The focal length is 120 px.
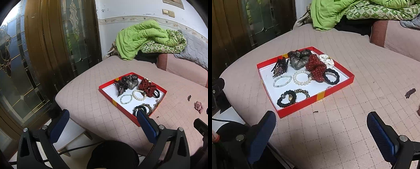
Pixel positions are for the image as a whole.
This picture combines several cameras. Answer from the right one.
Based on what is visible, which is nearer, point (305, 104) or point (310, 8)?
point (305, 104)

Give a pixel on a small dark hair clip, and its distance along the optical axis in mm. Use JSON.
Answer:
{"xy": [410, 92], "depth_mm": 339}

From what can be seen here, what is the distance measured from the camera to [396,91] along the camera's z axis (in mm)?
357

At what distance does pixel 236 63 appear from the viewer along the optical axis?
54.5 cm

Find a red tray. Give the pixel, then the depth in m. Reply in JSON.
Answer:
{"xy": [335, 89], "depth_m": 0.362}

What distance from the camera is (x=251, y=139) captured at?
71 mm

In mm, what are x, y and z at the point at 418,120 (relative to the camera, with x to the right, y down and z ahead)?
(307, 114, 260)

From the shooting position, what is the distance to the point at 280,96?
1.150 feet

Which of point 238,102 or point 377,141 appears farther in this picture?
point 238,102

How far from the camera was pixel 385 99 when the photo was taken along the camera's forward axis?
33.7 cm

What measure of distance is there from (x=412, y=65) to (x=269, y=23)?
3.861ft

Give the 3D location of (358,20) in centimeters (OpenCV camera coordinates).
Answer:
(27.9, -41.9, 69.0)

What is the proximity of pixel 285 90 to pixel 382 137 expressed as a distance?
0.32 metres

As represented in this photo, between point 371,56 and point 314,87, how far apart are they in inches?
13.32

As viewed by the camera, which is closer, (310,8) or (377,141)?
(377,141)

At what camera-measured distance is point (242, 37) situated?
82.5 cm

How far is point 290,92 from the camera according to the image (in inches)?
13.41

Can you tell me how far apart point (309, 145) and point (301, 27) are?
811mm

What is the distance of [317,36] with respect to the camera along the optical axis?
2.314ft
